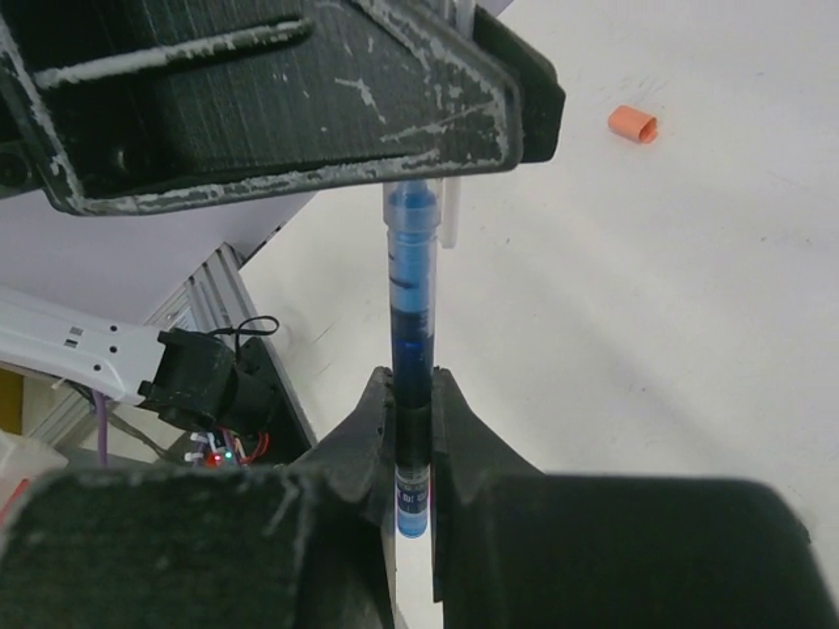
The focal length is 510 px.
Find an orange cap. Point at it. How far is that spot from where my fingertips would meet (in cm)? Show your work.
Where the fingertips would meet: pixel (416, 378), depth ≈ 14.9 cm
Orange cap: pixel (631, 123), depth ≈ 46.4 cm
Forward = object depth - fingertip depth = 46.4 - 14.9 = 31.5 cm
Right of the fingertips ≈ 19.3 cm
Down from the fingertips ≈ -19.5 cm
Distance = sqrt(forward^2 + right^2 + down^2) = sqrt(31.5^2 + 19.3^2 + (-19.5)^2) = 41.8 cm
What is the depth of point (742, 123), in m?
0.43
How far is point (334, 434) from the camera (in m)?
0.10
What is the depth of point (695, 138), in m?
0.44
